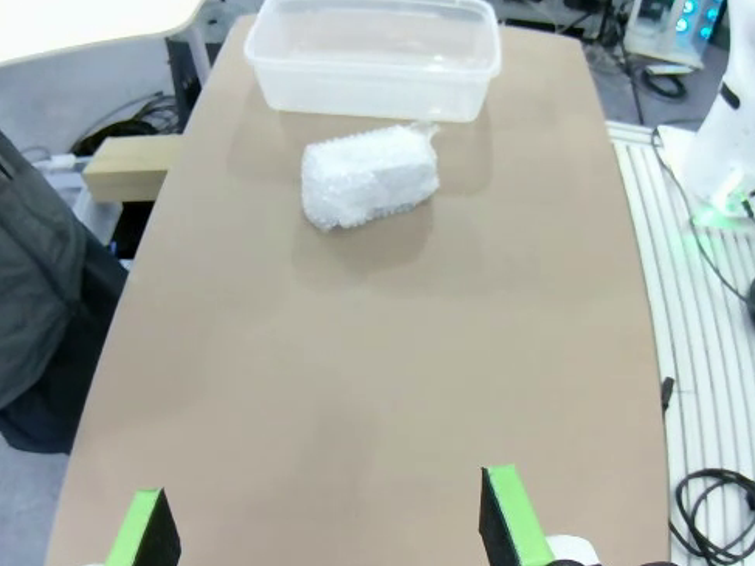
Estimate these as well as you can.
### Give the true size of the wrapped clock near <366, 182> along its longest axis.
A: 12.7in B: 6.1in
B

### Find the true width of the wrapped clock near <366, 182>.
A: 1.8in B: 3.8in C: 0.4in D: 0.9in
B

